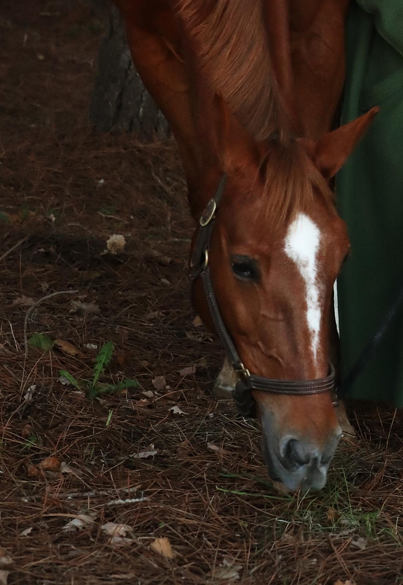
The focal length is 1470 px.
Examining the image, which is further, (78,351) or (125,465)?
(78,351)

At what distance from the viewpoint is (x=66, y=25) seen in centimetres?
1800

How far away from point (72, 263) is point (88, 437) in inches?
117

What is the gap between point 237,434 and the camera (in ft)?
18.9

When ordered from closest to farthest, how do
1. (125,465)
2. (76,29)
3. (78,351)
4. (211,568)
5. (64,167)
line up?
(211,568)
(125,465)
(78,351)
(64,167)
(76,29)

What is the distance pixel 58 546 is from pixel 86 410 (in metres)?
1.56

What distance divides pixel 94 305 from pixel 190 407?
58.1 inches

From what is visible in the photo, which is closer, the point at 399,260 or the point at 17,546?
the point at 17,546

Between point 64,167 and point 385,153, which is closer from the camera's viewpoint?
point 385,153

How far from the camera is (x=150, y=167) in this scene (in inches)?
437

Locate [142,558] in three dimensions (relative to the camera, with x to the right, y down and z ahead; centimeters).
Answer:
(-17, 77, 423)

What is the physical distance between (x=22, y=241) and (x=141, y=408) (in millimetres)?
2565

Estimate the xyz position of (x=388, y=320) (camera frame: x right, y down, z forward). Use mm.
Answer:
(664, 98, 5207)

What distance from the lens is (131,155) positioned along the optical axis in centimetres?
1117

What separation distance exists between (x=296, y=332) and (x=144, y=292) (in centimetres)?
376

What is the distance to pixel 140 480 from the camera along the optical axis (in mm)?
5023

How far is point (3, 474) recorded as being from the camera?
16.4ft

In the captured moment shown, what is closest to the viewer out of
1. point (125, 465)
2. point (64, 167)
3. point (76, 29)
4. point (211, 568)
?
point (211, 568)

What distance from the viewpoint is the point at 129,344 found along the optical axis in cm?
702

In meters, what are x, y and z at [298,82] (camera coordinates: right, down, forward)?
(0.40, -0.85, 5.96)

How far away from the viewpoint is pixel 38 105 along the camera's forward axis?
1304cm

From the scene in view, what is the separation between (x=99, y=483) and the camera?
16.3ft

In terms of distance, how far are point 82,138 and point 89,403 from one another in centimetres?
577
